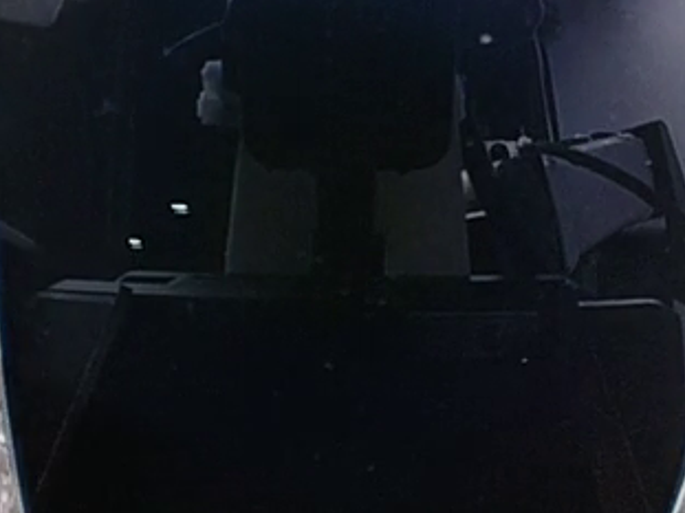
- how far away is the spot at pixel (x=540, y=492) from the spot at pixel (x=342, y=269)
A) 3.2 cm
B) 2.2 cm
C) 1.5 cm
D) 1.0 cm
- A)
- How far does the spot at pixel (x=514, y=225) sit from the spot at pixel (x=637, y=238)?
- 1.2 cm
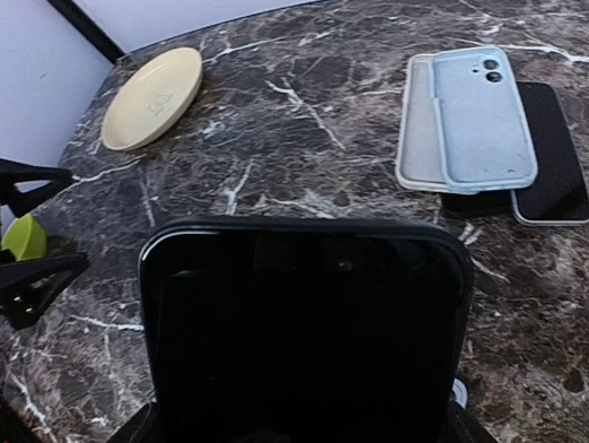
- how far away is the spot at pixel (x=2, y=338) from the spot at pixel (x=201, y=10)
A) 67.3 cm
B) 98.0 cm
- A)
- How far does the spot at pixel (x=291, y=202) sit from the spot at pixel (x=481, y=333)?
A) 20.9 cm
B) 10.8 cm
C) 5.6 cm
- A)
